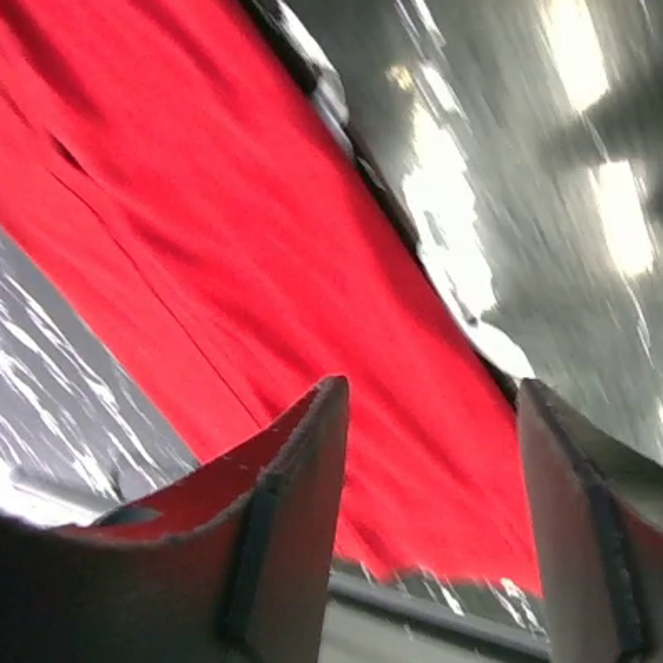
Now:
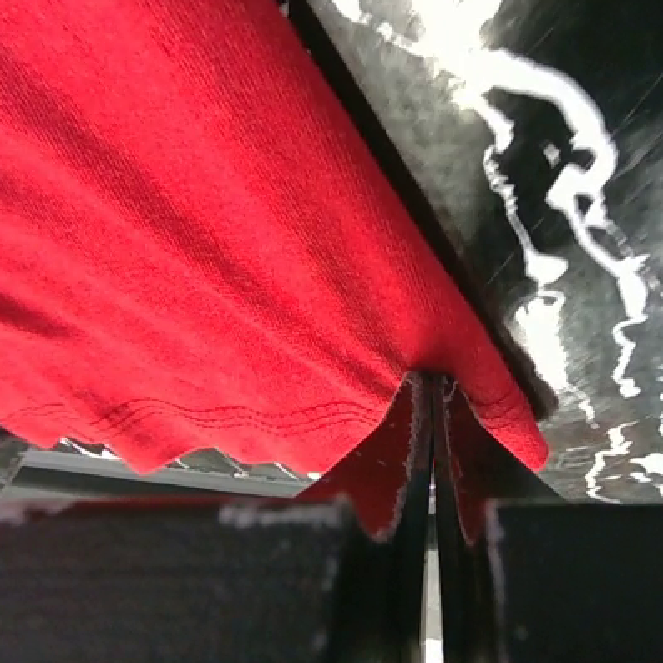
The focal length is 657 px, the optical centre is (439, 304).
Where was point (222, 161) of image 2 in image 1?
[427, 431]
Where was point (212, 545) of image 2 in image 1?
on the gripper
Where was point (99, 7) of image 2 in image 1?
[391, 374]
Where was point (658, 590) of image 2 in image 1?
on the gripper
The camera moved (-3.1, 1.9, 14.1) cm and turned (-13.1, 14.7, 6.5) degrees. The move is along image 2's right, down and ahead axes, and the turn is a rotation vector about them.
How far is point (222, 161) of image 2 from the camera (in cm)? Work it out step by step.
In image 1: (427, 431)
Lens distortion: small
With the camera's turn undone = (427, 431) rotated by (13.1, -14.7, -6.5) degrees = (262, 291)
Shift in y = 291 - 161 = 130 px
Pixels from centre = 291 - 304 = -13 px
Depth = (focal length * move down - pixels from centre * move ahead) / shift = (657 * 1.9 - (-13) * 14.1) / 130 = (1248.3 - (-183.3)) / 130 = 1431.6 / 130 = 11.0 cm
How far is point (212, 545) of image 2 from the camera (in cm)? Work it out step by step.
In image 1: it moves with the camera, so can't triangulate
Estimated depth ~ 3.3 cm
